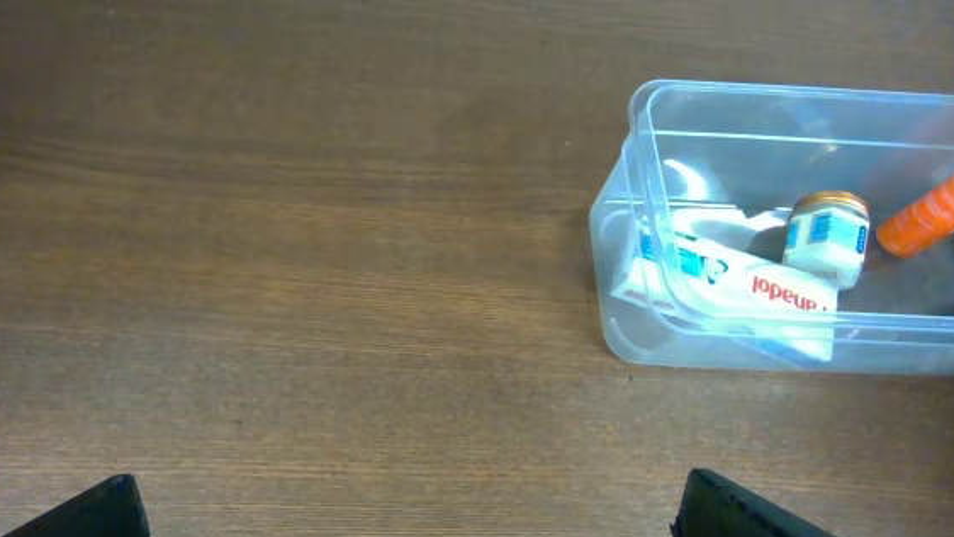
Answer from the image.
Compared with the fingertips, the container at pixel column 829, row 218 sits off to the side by 25 centimeters to the right.
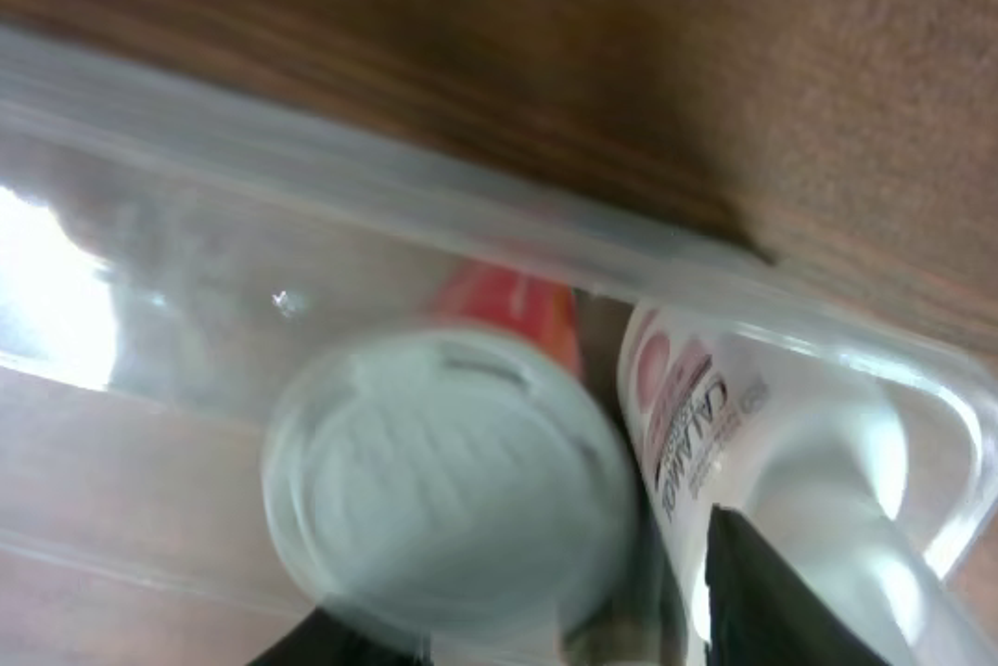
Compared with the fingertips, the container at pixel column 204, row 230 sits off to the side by 11 centimeters to the left.
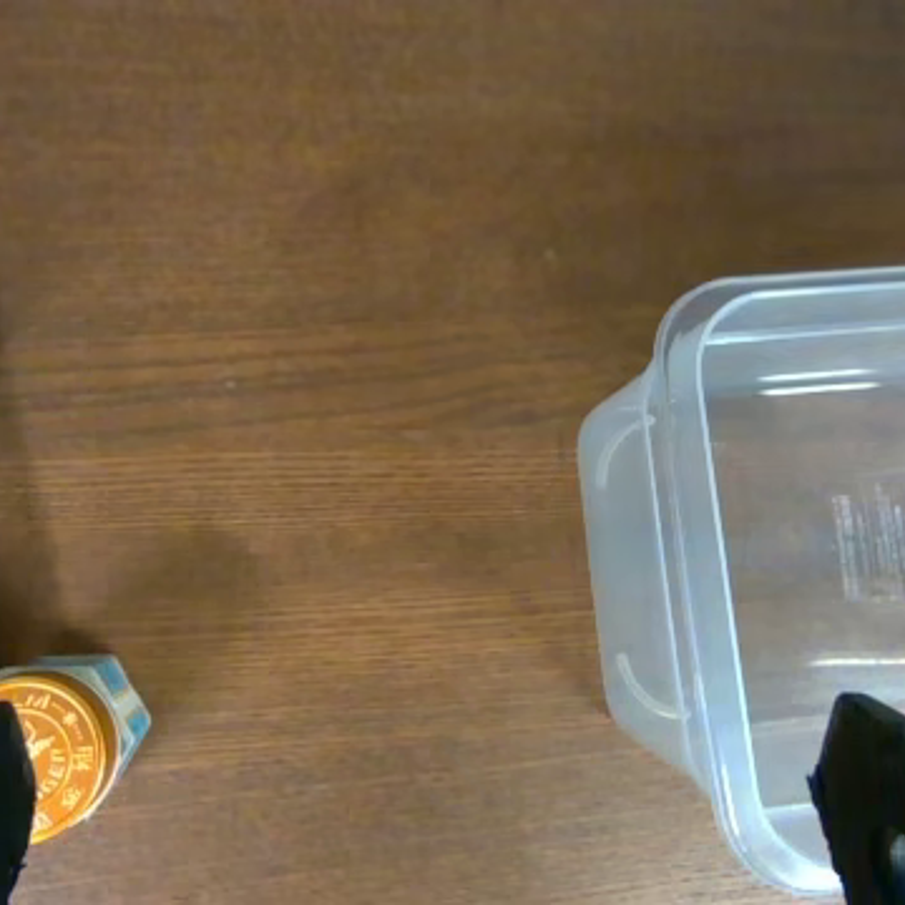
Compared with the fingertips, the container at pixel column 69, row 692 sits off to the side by 8 centimeters to the left.
